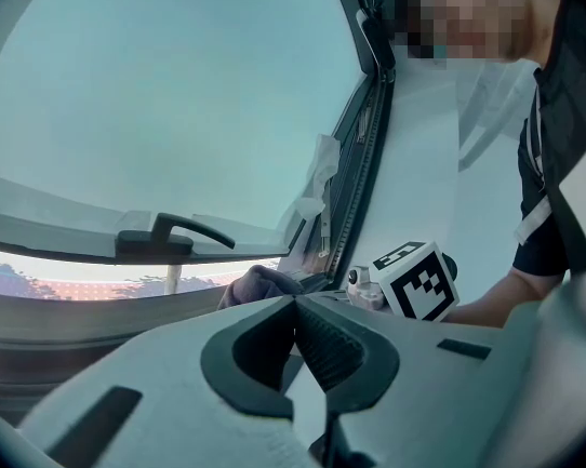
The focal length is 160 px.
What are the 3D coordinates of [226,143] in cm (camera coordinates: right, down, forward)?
(-11.7, -15.7, 24.6)

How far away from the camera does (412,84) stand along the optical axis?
39.9 cm

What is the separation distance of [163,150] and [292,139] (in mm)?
289

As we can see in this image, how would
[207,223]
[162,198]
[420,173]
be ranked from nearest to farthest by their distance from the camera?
[162,198]
[207,223]
[420,173]

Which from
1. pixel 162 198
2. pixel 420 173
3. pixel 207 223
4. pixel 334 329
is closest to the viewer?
pixel 334 329

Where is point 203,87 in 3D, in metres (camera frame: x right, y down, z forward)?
(-0.132, -0.212, 0.164)

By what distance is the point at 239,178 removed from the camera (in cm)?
30.8

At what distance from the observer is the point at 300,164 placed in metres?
0.433

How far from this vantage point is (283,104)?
0.942 feet

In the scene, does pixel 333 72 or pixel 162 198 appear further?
pixel 333 72

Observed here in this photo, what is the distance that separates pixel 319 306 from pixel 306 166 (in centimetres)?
44.0

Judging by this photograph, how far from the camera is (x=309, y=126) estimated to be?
0.387 metres

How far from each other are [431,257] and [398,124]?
0.581m

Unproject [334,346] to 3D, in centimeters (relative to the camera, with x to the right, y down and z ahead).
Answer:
(2.1, 5.8, 7.5)

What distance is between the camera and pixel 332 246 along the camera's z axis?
489 mm

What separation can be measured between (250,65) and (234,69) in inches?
1.39

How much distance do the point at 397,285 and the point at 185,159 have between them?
1.001 ft

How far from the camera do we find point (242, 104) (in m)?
0.225

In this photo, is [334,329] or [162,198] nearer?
[334,329]

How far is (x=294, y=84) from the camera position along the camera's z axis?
275 millimetres

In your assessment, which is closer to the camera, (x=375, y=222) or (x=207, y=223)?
(x=207, y=223)

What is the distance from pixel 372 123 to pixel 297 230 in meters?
0.442

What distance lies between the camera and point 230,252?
0.356 metres
